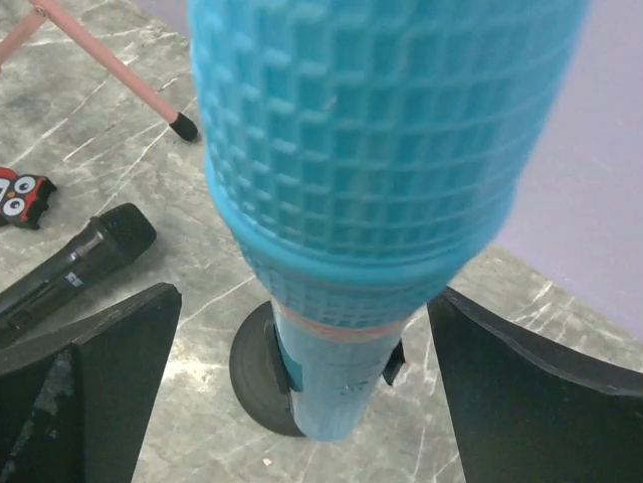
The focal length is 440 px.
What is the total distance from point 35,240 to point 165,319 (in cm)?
32.3

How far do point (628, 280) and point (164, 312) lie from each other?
1.172 ft

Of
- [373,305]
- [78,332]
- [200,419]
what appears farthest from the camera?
[200,419]

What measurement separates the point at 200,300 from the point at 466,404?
0.293 meters

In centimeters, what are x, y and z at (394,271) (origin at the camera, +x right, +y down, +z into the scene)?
(0.9, 0.4, 5.7)

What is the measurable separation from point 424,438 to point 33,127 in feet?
1.551

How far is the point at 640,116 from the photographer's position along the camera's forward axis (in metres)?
0.257

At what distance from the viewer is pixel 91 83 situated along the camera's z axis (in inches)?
18.58

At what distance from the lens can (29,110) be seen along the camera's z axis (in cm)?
45.1

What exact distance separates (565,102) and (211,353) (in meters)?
0.313

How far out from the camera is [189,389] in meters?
0.337

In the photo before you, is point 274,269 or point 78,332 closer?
point 274,269

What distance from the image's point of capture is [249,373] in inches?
13.00

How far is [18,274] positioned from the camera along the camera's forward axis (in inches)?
14.59

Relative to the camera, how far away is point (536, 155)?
32.3cm

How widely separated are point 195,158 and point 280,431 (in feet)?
0.877

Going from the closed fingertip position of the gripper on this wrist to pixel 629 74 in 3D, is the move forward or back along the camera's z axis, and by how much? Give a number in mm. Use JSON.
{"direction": "forward", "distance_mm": 97}

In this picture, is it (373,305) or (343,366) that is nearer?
(373,305)

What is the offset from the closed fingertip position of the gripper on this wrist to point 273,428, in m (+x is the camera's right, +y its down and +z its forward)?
(-0.028, 0.120, 0.173)

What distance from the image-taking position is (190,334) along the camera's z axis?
0.356 meters

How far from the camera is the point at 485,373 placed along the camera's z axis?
0.099 metres

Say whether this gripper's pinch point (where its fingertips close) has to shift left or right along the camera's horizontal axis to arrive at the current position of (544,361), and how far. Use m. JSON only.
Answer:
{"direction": "right", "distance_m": 0.049}

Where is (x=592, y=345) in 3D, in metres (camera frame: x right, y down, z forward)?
(0.230, 0.089, 0.371)

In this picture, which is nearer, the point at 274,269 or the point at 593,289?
the point at 274,269

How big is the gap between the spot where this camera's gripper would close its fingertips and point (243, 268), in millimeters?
244

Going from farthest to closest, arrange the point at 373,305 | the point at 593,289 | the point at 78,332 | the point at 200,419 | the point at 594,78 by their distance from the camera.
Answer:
the point at 593,289, the point at 200,419, the point at 594,78, the point at 78,332, the point at 373,305

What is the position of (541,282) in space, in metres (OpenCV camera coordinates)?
(0.198, 0.037, 0.394)
